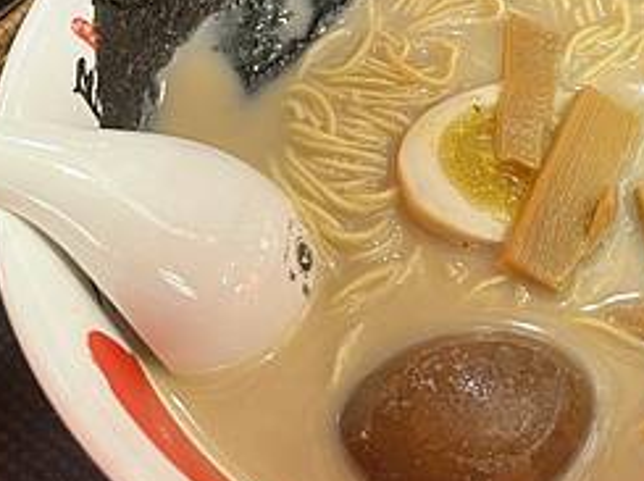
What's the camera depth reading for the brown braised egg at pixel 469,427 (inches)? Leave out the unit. 17.2
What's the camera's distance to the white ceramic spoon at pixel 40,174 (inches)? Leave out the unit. 16.9
